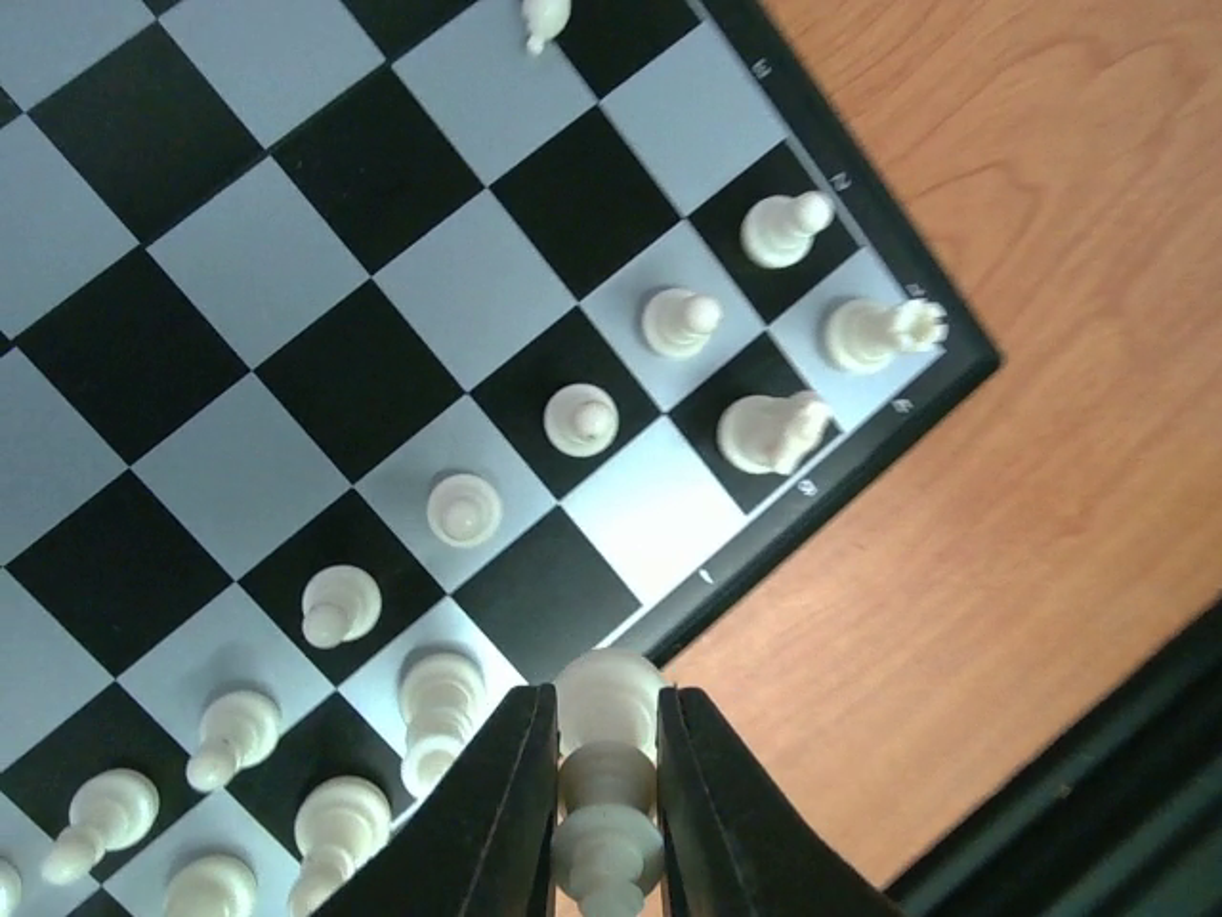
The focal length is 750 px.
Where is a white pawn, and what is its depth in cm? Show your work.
Location: (111, 810)
Opposite edges: (75, 794), (110, 851)
Span in pixels = sqrt((110 - 75)^2 + (851 - 794)^2) = 67 px
Real span ≈ 1.4 cm
Depth = focal length * real span / span in pixels = 750 * 1.4 / 67 = 15.7 cm
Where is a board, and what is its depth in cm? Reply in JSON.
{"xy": [319, 239], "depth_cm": 15.6}
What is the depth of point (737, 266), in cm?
17.2
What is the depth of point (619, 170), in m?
0.17
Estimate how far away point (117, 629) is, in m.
0.15
